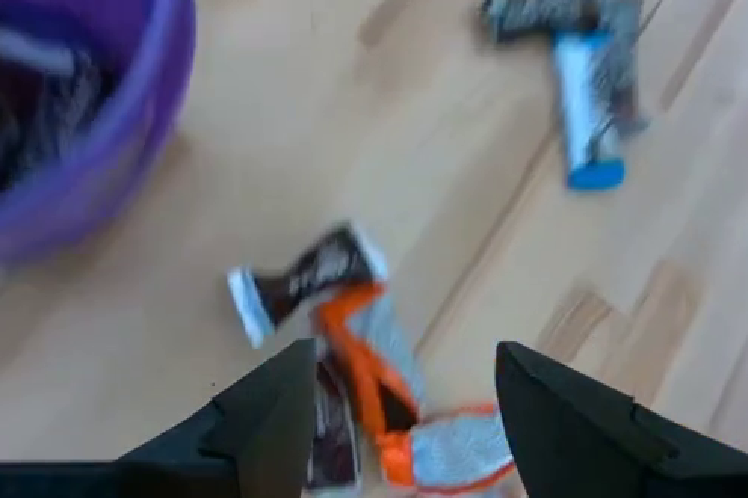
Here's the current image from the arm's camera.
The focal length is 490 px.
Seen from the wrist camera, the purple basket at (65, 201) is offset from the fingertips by 77 millimetres left.
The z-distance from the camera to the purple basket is 109 millimetres.
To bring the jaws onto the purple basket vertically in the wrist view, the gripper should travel 34 millimetres up.
